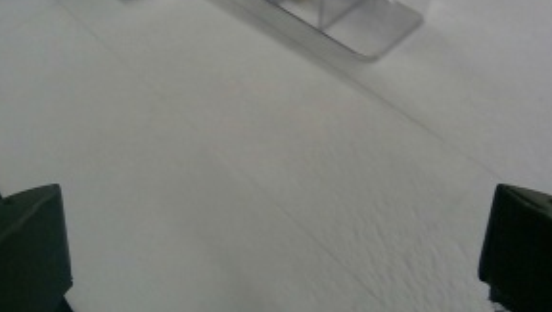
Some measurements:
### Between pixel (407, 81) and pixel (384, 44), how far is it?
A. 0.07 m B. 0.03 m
B

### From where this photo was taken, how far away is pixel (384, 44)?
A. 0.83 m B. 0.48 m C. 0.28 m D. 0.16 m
C

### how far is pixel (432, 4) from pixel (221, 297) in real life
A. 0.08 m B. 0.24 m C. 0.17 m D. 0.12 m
B

